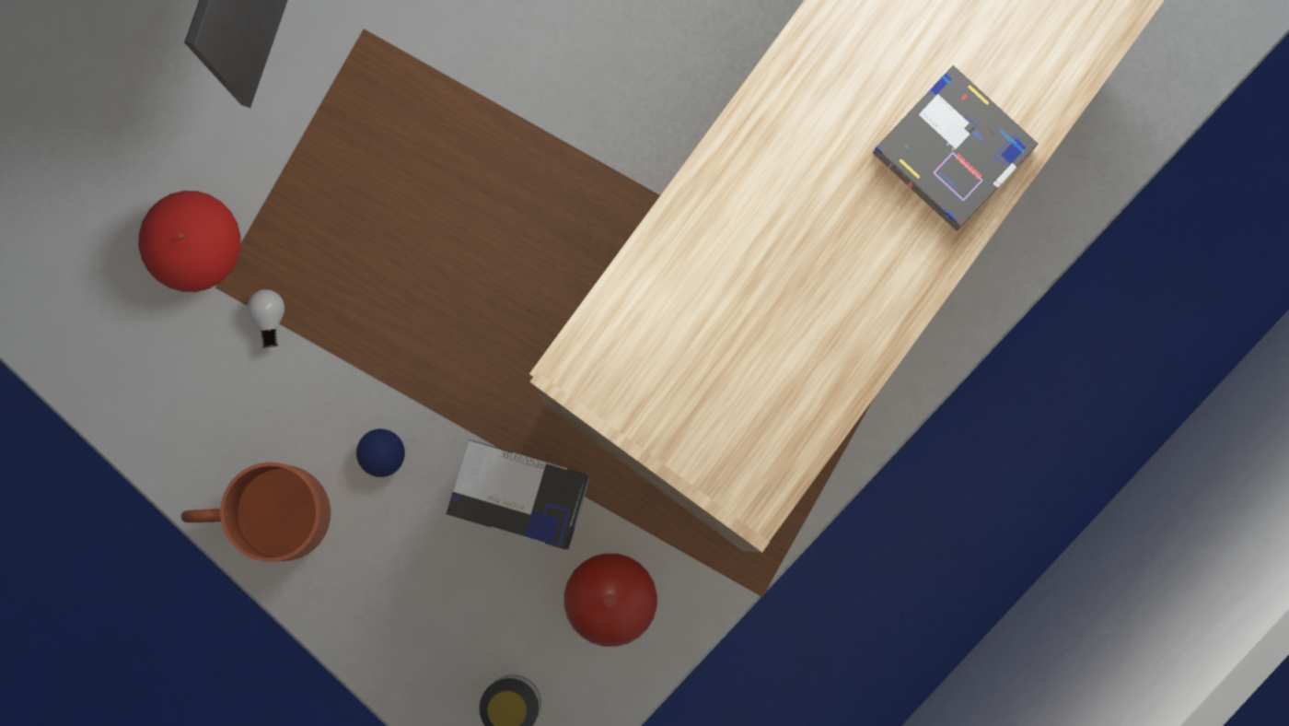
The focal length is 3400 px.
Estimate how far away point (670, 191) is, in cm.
234.9
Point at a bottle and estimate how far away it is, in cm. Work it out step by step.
Position in the image: (510, 702)
Edge pixels: (480, 700), (540, 700)
Span in pixels = 540 - 480 = 60 px
Real span ≈ 4.8 cm
Depth = focal length * real span / span in pixels = 3400 * 4.8 / 60 = 272.0 cm
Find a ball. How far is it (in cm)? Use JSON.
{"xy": [380, 452], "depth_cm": 274.6}
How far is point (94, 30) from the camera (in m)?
2.81
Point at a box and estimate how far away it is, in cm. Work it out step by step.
Position in the image: (517, 495)
Edge pixels: (458, 477), (578, 513)
Span in pixels = sqrt((578 - 458)^2 + (513 - 477)^2) = 125 px
Real span ≈ 9.7 cm
Depth = focal length * real span / span in pixels = 3400 * 9.7 / 125 = 263.8 cm
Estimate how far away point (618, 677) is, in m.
2.78
